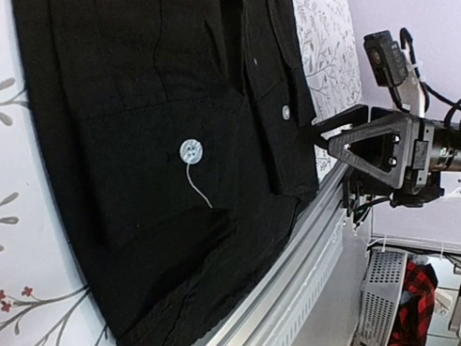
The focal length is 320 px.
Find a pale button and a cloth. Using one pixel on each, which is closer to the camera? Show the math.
Pale button: at (191, 149), depth ≈ 14.8 cm
Cloth: at (421, 283), depth ≈ 68.6 cm
Comparison: 14.8 < 68.6
Closer: pale button
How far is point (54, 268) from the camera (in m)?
0.12
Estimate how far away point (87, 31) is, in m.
0.11
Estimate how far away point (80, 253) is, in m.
0.12
